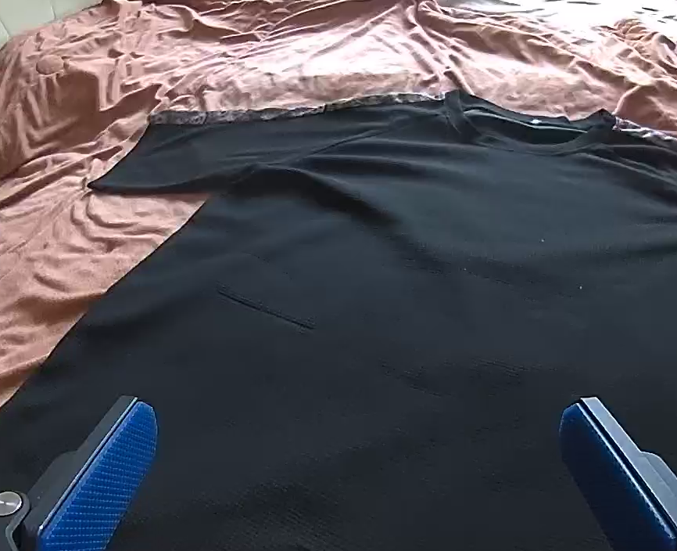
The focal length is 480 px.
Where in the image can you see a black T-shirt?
(442, 300)

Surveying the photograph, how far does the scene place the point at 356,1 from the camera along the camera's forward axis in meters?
0.885

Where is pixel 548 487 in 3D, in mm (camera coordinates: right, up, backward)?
(100, -103, -207)

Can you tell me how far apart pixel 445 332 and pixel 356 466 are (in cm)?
10.2

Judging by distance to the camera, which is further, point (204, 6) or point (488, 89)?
point (204, 6)

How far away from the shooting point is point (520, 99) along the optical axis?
0.549 metres

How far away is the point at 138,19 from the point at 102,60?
0.666ft

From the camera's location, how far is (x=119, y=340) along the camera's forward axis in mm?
324

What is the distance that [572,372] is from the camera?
0.255 m

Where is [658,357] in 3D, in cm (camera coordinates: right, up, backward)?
(19.4, -5.1, -25.1)

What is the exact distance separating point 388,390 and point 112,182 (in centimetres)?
42.6

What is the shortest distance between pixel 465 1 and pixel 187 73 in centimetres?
58.6

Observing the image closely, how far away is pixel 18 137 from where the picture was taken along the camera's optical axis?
0.610 meters

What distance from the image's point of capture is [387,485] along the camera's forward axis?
0.728 ft

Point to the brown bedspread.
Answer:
(67,237)

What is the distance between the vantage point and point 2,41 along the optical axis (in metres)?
0.919

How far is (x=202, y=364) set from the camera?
0.297m

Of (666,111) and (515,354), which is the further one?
(666,111)

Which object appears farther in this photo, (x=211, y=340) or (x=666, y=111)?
(x=666, y=111)
